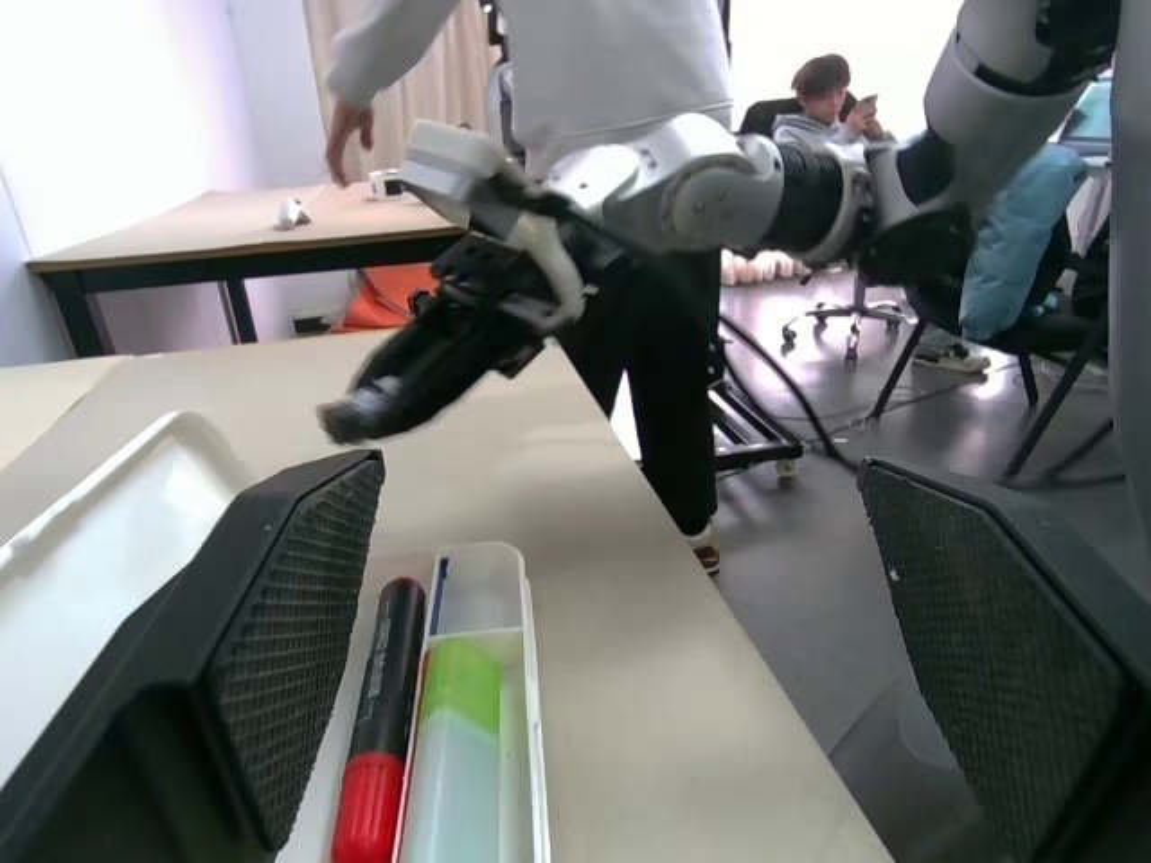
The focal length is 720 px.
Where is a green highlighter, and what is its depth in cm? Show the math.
Location: (454, 808)
Endpoints: (415, 750), (498, 751)
Span in the image = √((498 - 415)² + (751 - 750)²) = 83 px
True span ≈ 2.5 cm
Depth = focal length · true span / span in the image = 720 · 2.5 / 83 = 21.7 cm
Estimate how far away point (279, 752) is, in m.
0.07
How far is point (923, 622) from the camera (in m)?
0.09
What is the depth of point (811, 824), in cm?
20.8
